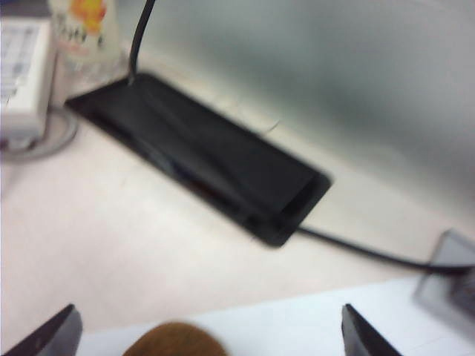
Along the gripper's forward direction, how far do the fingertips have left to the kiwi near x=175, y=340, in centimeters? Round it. 4cm
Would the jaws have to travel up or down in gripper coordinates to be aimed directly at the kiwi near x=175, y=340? Down
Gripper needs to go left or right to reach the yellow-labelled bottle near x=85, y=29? Left
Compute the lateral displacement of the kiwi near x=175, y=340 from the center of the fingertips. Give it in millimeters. 24mm to the left
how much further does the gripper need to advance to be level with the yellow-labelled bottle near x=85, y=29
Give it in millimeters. 301mm
